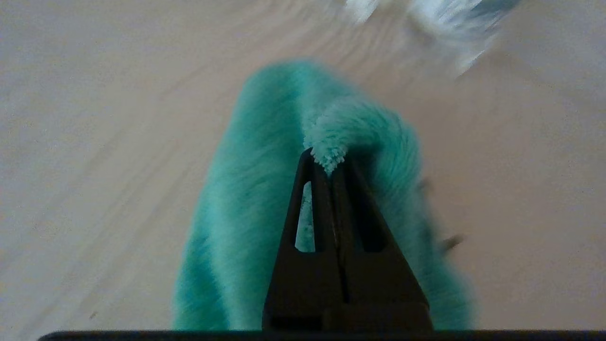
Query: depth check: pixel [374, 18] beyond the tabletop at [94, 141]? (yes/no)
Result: Yes
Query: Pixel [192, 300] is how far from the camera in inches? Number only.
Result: 4.8
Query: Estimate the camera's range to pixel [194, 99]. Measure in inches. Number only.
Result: 6.6
